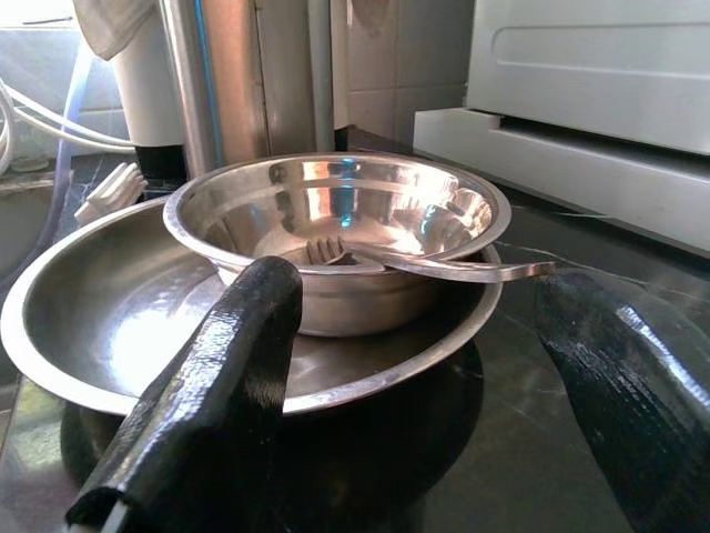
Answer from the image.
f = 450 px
Q1. What's the z-distance of the fork near (444, 264) from the camera? Roughly is fine. Use a full sentence.
A1. In this image, the depth of the fork near (444, 264) is roughly 13 centimetres.

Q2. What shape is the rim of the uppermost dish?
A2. Its rim is round.

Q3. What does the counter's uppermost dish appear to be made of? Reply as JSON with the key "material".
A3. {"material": "metal"}

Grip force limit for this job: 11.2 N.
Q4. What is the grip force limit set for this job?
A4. The grip force limit is 11.2 N.

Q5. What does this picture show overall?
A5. A gripper's two black fingers reach toward shiny metal dishes and a utensil on a dark, glossy countertop.

Q6. What's the depth to the steel bowl near (334, 211)? Roughly is fine. Use a full sentence.
A6. The steel bowl near (334, 211) appears at a camera distance of 24 centimetres.

Q7. Depth reading at the large steel plate near (101, 322)? Roughly is fine. Use a full sentence.
A7. From the look of it, the large steel plate near (101, 322) is 19 centimetres from the camera.

